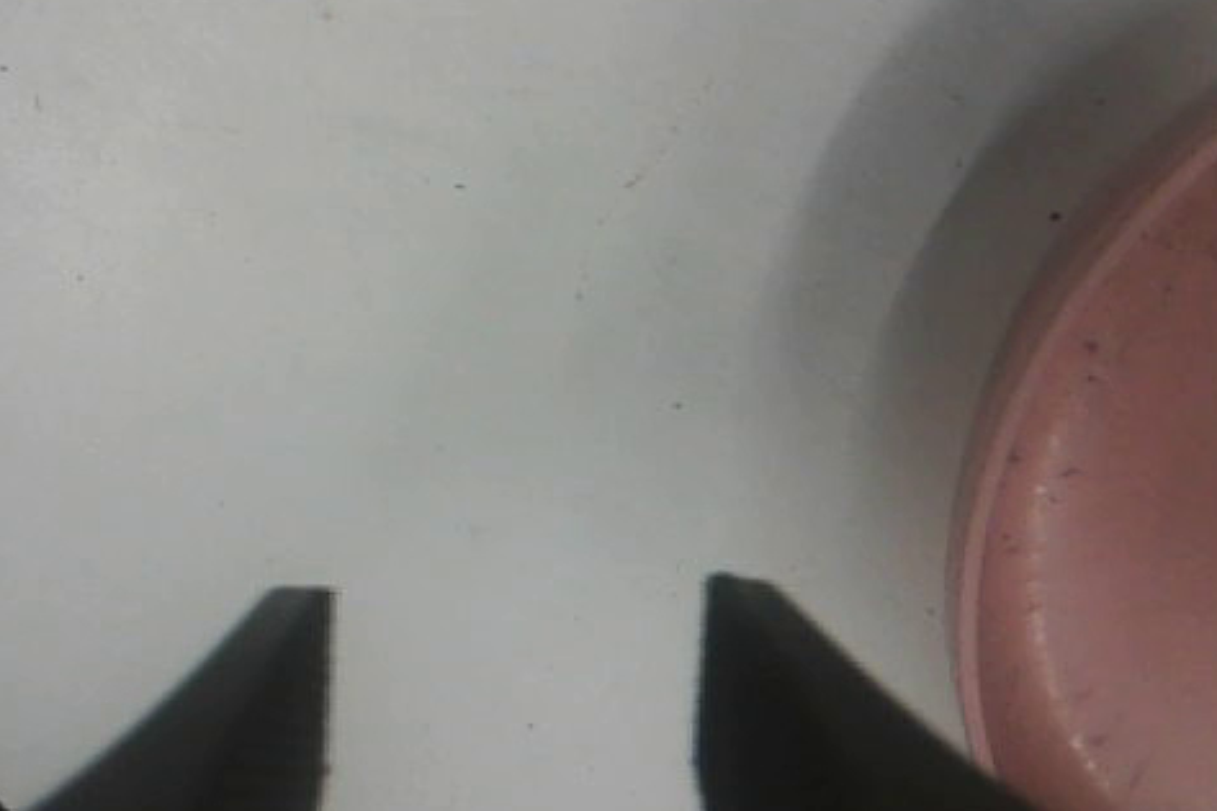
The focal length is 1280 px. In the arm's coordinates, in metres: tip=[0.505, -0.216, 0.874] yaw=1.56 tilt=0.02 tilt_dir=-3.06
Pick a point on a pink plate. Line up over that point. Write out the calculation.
Pink plate: at (1156, 552)
Spot straight below the gripper: (499, 298)
Gap right in the picture: about 0.124 m
Gap up in the picture: about -0.046 m
Picture right, in the arm's axes = (cos(yaw), sin(yaw)) = (cos(1.56), sin(1.56)) = (0.011, 1.000)
Picture up, in the arm's axes = (-sin(yaw), cos(yaw)) = (-1.000, 0.011)
Move = gap right * picture right + gap up * picture up = 0.124 * (0.011, 1.000) + (-0.046) * (-1.000, 0.011) = (0.047, 0.123) m
New position = tip + move = (0.505, -0.216) + (0.047, 0.123) = (0.552, -0.093) m
Length of the move = sqrt(0.047^2 + 0.123^2) = 0.132 m
Already lined up (within 0.02 m)? 0.132 >= 0.02, so no
